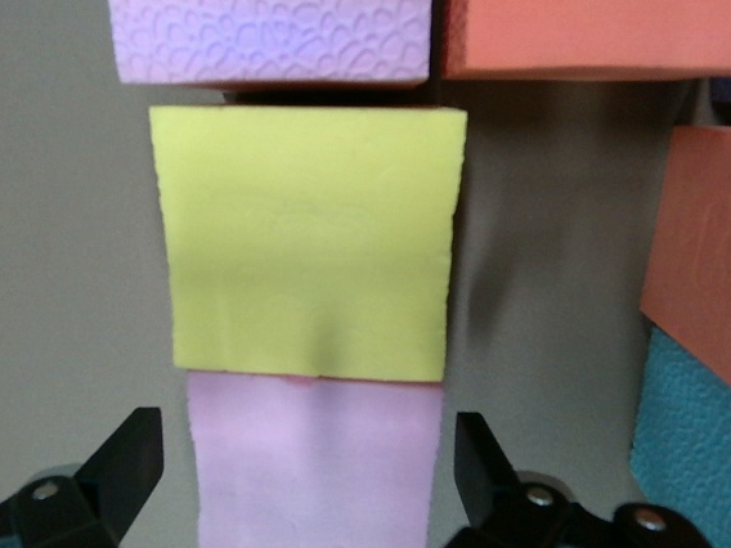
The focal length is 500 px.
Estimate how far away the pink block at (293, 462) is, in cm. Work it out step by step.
Physical span ≈ 5.9 cm
Endpoints: (196, 462), (434, 462)
Span in pixels = 434 - 196 = 238 px
Depth = focal length × physical span / span in pixels = 500 × 5.9 / 238 = 12.4 cm
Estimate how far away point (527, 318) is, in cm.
16.8
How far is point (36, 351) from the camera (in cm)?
19.3
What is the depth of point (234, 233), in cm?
10.5
